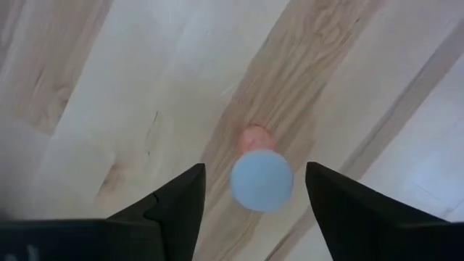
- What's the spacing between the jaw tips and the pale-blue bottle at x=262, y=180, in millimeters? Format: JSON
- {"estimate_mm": 12}
